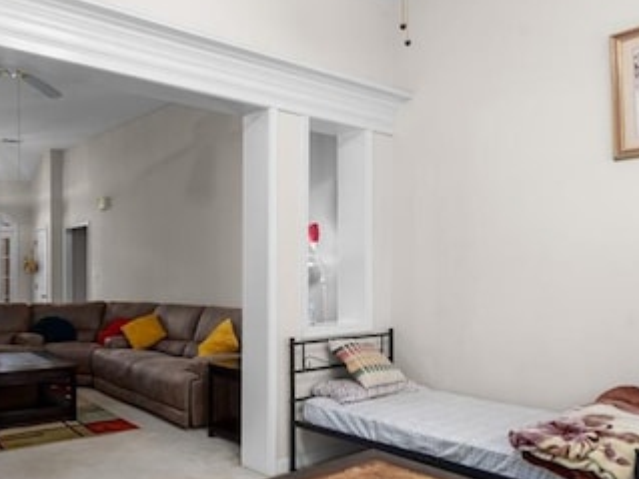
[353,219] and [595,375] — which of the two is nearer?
[595,375]

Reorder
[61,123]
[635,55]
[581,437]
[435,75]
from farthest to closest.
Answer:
[61,123] → [435,75] → [635,55] → [581,437]

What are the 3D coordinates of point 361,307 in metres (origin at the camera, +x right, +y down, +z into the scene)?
(0.28, 0.50, 4.30)

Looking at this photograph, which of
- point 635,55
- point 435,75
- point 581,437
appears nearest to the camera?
point 581,437

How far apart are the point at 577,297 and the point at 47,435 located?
3.75m

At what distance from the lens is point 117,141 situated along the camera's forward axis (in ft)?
25.9

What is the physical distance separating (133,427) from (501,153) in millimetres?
3360

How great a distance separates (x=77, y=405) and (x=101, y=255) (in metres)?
3.51

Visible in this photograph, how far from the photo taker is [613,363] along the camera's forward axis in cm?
340

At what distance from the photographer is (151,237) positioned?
23.4ft

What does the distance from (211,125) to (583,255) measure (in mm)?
3877

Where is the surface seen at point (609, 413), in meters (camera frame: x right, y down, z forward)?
(1.27, 0.79, 2.77)

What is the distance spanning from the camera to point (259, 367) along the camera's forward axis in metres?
3.66

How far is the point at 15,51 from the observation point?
103 inches

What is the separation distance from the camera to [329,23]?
13.4 ft

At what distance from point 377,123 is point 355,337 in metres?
1.52

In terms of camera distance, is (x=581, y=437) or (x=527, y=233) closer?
(x=581, y=437)

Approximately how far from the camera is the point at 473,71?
13.5 feet

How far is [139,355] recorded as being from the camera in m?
5.60

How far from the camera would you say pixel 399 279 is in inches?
172

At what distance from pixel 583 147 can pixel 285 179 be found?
1680 mm

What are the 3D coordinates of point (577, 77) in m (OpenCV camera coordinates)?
(1.40, -0.88, 3.66)

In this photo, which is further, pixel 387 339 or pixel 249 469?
pixel 387 339
